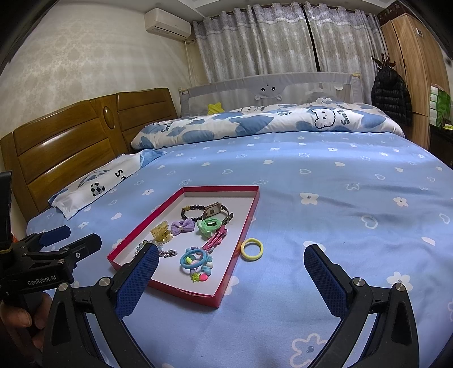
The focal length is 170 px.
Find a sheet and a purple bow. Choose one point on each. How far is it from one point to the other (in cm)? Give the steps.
Sheet: pixel (371, 197), depth ≈ 29.7 cm
Purple bow: pixel (186, 225), depth ≈ 32.5 cm
Difference across the image ≈ 40.8 cm
Depth difference = 32.5 - 29.7 = 2.8 cm
Distance = √(difference across the image² + depth difference²) = √(40.8² + 2.8²) = 40.9 cm
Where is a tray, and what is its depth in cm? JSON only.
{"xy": [170, 279], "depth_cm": 22.3}
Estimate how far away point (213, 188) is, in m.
0.435
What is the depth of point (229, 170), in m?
0.566
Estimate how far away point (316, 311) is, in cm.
14.3
